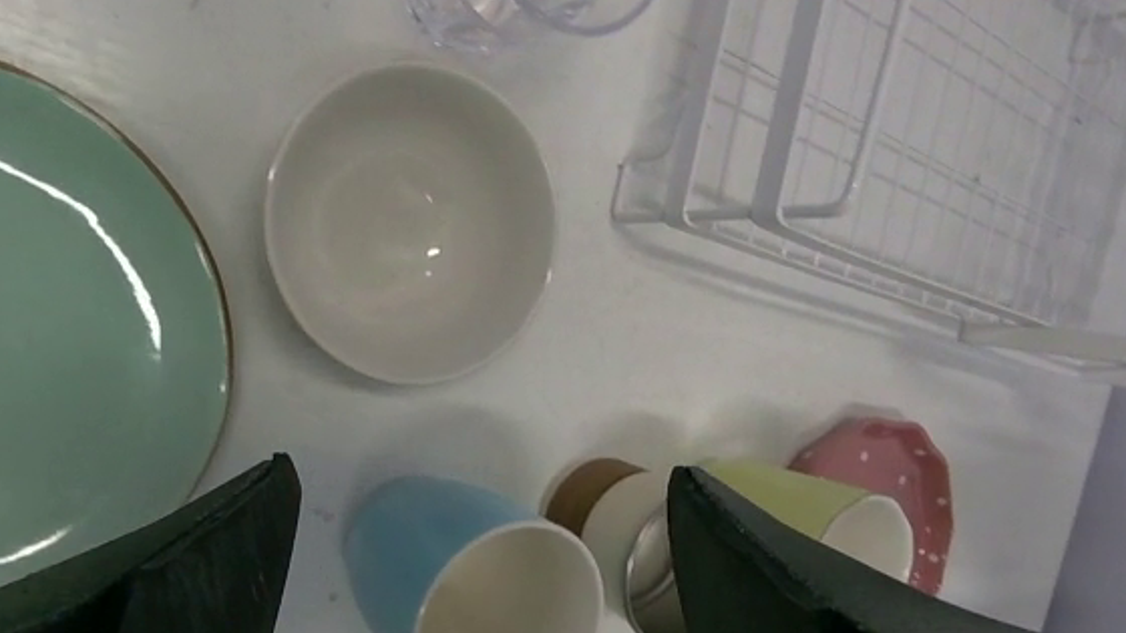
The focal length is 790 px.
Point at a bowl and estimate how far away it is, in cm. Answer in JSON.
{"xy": [409, 203], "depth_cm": 34.7}
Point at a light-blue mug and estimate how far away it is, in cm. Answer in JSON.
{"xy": [477, 591], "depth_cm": 33.6}
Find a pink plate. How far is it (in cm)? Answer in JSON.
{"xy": [887, 459], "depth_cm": 54.2}
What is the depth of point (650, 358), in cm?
43.3
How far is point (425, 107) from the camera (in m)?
0.30
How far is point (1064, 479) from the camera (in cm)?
70.1
